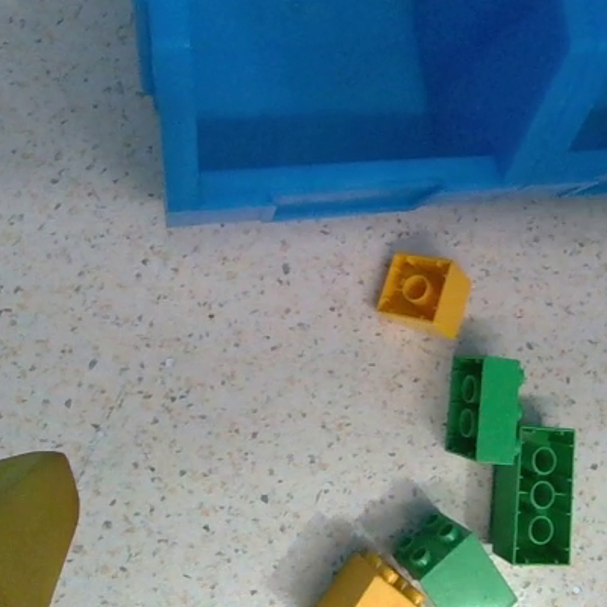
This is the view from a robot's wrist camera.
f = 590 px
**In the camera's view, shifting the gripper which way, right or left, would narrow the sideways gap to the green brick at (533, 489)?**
right

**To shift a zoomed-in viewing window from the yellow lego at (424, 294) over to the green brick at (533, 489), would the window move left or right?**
right

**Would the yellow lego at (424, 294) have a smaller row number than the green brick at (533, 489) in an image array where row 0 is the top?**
yes

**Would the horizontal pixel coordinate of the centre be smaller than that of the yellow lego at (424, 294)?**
yes

